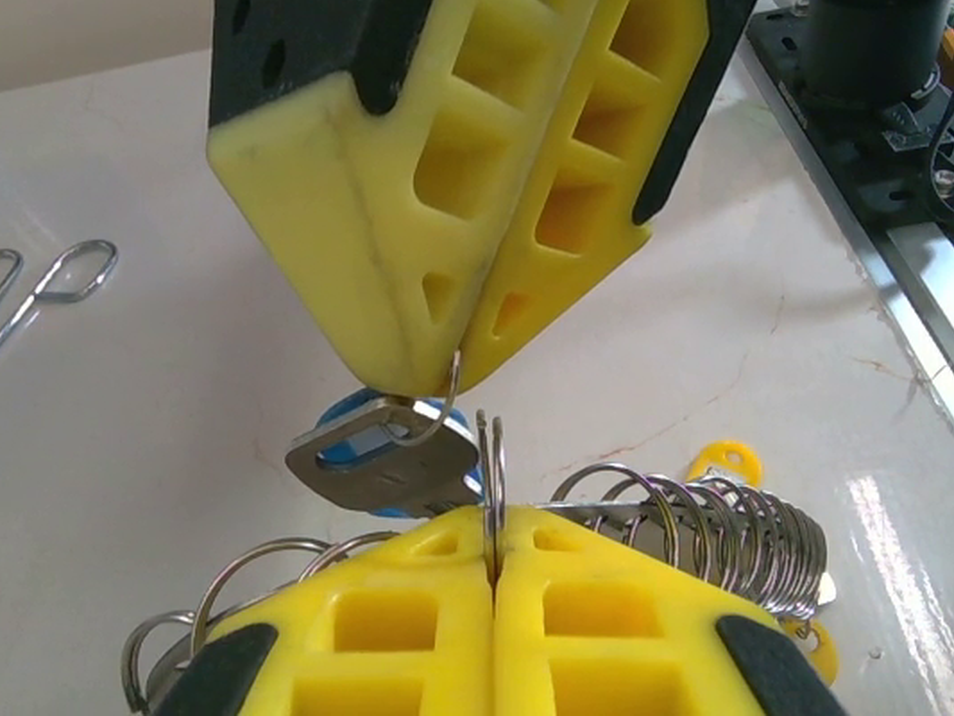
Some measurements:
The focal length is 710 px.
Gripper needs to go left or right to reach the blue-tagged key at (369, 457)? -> Left!
